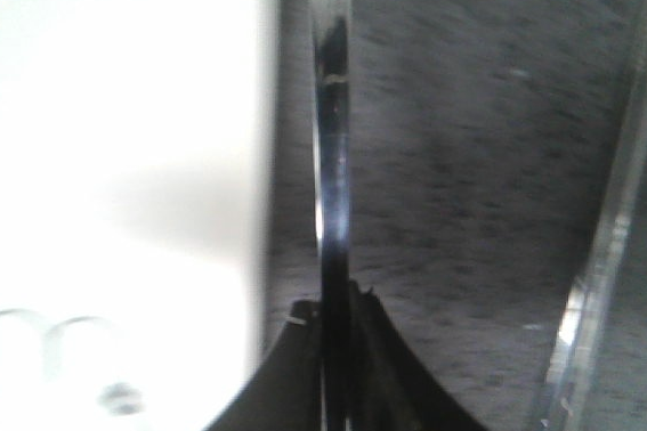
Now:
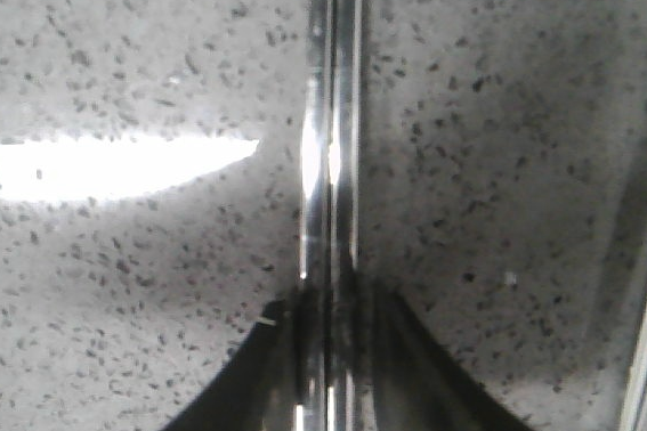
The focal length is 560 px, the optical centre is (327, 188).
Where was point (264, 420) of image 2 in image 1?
on the gripper
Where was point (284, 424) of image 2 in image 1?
on the gripper
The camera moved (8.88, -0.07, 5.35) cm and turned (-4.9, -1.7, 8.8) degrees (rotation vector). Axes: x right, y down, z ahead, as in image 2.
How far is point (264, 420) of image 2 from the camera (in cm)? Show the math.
In image 1: it moves with the camera, so can't triangulate
Depth: about 7.7 cm
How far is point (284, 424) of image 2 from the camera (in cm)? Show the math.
In image 1: it moves with the camera, so can't triangulate
Depth: about 9.9 cm
